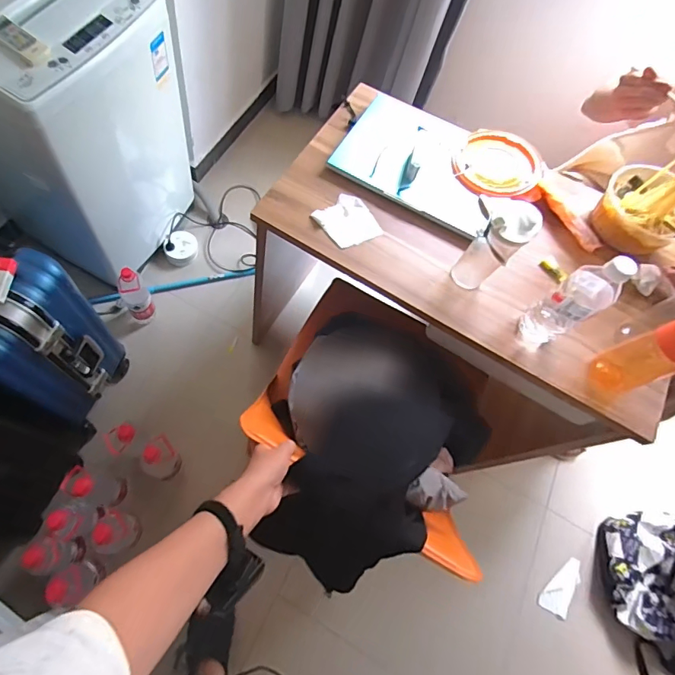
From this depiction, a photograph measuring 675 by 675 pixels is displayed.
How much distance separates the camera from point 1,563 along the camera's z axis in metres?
1.184

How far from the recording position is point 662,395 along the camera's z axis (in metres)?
0.914

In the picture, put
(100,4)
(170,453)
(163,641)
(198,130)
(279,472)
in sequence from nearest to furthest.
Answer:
(163,641), (279,472), (100,4), (170,453), (198,130)

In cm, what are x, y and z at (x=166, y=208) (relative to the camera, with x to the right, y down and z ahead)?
(-64.4, -48.4, 156.0)

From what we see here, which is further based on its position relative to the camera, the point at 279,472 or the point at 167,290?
the point at 167,290

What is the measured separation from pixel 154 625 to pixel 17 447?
753mm

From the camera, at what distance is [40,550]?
987 mm

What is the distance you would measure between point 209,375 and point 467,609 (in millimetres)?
1038

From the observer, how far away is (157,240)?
1.590m

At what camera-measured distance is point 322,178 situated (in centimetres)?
94.3

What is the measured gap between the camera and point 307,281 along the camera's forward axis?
1.725 m

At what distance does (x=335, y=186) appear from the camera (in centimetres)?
94.1

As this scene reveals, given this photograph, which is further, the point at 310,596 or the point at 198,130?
the point at 198,130

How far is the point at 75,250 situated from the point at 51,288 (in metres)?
0.571

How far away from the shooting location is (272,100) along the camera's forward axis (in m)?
1.995

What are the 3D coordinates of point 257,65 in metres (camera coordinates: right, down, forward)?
(-0.334, -1.142, 1.730)

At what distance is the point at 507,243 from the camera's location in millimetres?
767

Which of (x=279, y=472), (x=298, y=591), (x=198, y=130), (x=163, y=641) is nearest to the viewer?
(x=163, y=641)

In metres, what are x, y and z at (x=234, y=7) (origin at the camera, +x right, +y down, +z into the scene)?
(-0.350, -1.125, 1.375)

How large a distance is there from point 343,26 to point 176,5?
0.748 meters

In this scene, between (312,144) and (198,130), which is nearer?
(312,144)

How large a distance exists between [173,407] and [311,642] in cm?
78.0

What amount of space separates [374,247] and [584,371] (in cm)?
42.7
